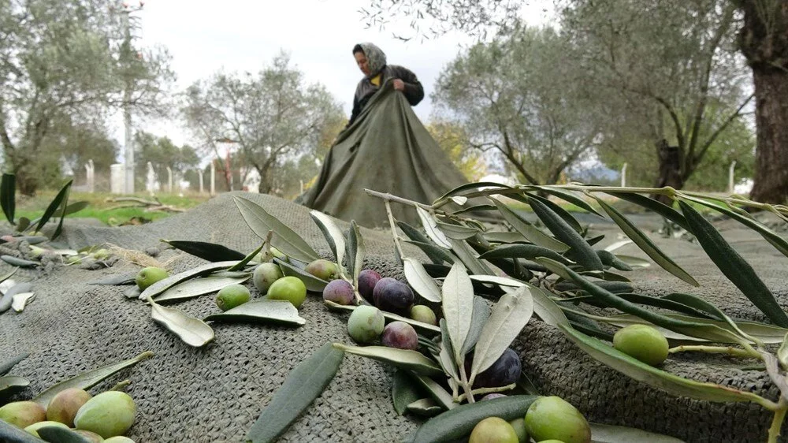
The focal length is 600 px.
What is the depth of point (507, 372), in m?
0.215
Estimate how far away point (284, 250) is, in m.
0.273
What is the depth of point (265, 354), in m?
0.222
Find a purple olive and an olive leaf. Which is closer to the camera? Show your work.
Purple olive: pixel (498, 371), depth ~ 21.5 cm
Olive leaf: pixel (656, 374), depth ~ 19.3 cm
Comparison: 19.3 < 21.5
Answer: olive leaf
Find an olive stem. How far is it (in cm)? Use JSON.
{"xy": [716, 351], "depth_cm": 21.2}
